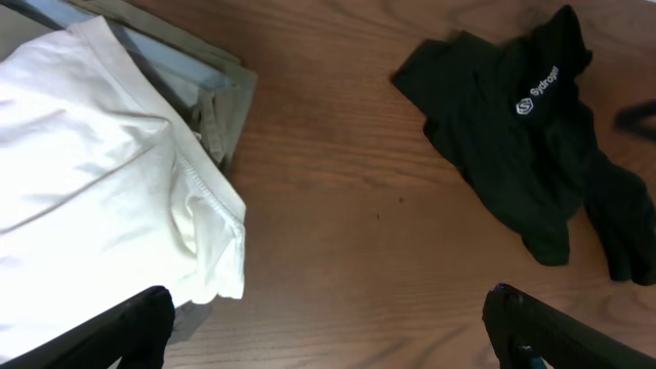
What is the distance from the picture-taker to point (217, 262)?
0.254 metres

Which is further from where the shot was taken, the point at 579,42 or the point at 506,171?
the point at 579,42

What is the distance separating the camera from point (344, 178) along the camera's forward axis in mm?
392

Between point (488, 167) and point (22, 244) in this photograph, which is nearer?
point (22, 244)

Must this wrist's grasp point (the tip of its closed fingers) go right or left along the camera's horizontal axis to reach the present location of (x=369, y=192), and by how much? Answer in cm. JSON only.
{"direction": "right", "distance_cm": 4.7}

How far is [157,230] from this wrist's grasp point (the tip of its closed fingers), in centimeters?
17.4

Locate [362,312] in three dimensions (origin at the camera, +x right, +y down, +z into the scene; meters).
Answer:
(0.036, 0.144, 0.376)

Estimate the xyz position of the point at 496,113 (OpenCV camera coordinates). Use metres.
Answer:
(0.228, -0.099, 0.455)

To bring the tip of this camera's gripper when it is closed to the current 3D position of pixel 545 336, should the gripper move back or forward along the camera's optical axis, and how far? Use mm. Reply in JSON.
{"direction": "back", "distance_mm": 25}

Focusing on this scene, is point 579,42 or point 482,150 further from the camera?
point 579,42

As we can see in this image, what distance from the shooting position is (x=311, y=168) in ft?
1.249

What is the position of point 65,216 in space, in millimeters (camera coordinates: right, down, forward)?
(-169, 20, 209)

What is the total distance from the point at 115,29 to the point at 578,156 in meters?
0.552

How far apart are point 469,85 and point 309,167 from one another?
9.90 inches

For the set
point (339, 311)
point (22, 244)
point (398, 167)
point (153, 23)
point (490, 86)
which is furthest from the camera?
point (490, 86)

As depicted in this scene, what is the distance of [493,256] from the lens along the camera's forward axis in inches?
17.50

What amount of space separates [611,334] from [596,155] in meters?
0.271

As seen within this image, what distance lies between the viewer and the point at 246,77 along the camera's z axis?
32.5cm

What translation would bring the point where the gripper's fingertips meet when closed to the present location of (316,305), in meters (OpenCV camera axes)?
(-0.015, 0.097, 0.265)

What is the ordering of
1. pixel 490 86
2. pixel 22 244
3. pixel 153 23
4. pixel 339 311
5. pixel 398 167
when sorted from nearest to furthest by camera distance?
1. pixel 22 244
2. pixel 153 23
3. pixel 339 311
4. pixel 398 167
5. pixel 490 86

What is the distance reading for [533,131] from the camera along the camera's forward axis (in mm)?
463

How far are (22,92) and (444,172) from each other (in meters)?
0.418

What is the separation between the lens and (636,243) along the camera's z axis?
0.485 m

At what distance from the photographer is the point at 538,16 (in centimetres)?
54.1

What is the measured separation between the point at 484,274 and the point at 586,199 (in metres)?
0.225

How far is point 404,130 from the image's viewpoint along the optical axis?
16.83 inches

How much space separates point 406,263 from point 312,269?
0.386ft
